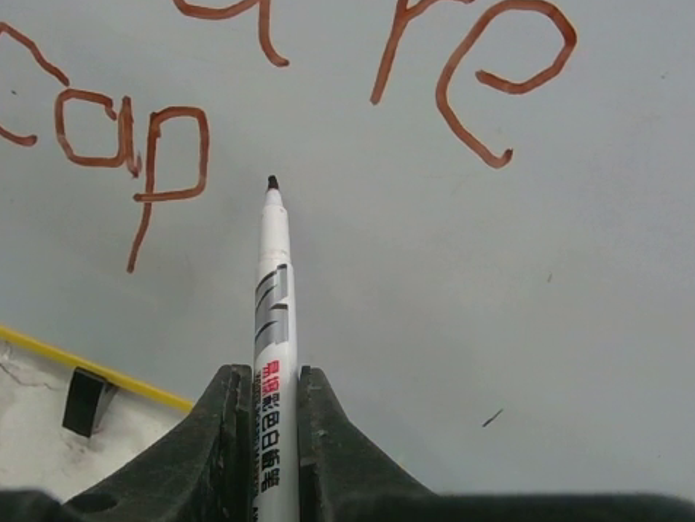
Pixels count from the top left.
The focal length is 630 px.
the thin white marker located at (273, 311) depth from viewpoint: 0.150 m
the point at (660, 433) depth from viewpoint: 0.239 m
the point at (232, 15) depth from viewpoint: 0.185 m
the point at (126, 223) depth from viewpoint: 0.218 m
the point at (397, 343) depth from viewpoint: 0.239 m
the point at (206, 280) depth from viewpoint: 0.227 m
